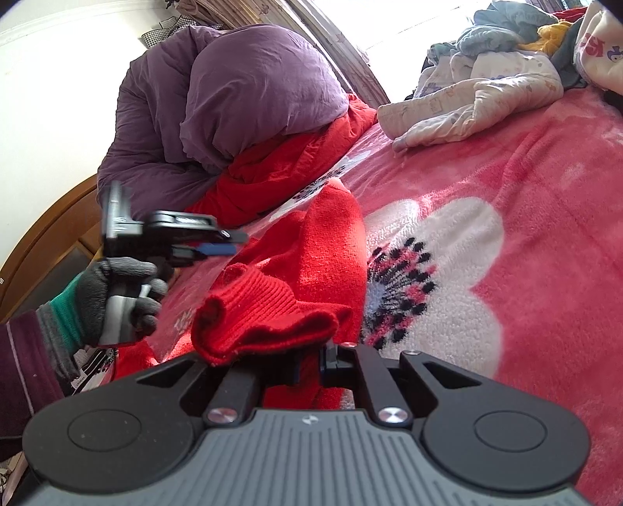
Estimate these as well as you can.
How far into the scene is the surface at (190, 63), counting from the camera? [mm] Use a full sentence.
From where the picture was taken, the surface at (190, 63) is about 602 millimeters away.

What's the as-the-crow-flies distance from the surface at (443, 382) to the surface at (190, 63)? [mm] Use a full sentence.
The actual distance between the surface at (443, 382) and the surface at (190, 63) is close to 840 millimeters.

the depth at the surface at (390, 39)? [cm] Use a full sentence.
Measured from the camera, the surface at (390, 39) is 237.3 centimeters away.

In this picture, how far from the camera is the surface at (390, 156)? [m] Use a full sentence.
Relative to the camera, the surface at (390, 156) sits at a depth of 0.396 meters.

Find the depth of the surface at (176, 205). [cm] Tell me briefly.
The surface at (176, 205) is at a depth of 70.4 centimeters.

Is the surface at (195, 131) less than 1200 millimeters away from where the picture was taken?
Yep

